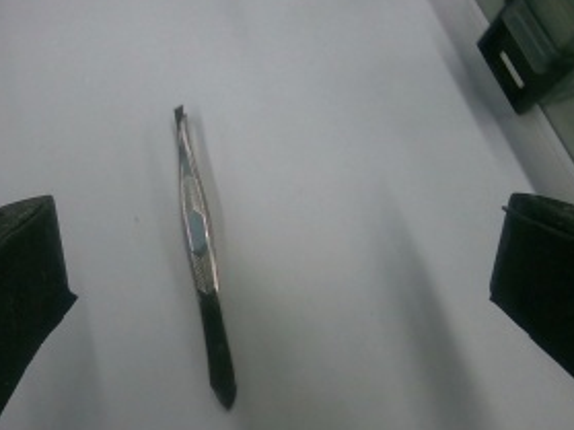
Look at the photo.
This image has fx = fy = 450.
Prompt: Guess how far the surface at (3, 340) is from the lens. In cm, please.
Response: It's about 6 cm away.

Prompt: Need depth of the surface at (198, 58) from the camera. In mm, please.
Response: 151 mm from the camera.

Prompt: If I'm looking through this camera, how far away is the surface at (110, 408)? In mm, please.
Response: Approximately 115 mm.

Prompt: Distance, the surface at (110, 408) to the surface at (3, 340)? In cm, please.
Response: Around 6 cm, point to point.

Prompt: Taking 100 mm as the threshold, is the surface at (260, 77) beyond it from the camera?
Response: Yes

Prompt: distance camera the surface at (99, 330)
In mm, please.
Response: It's roughly 121 mm from the lens.

